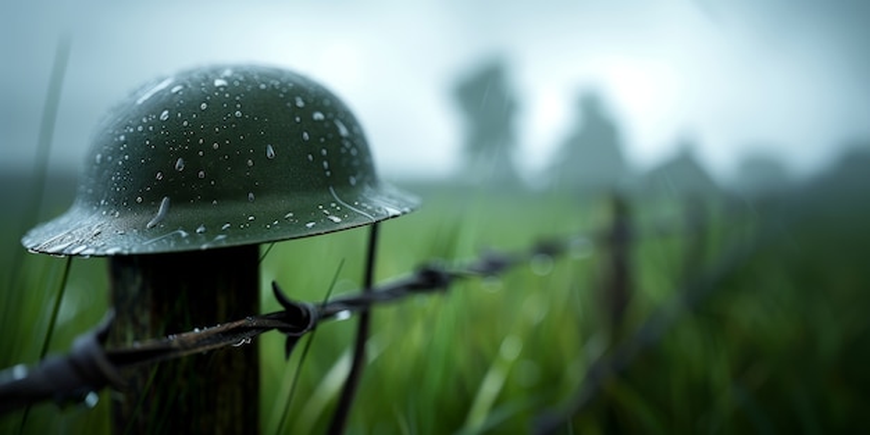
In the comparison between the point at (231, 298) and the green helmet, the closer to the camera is the green helmet.
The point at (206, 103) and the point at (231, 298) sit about 18 centimeters from each other.
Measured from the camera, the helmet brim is 61 centimeters away.
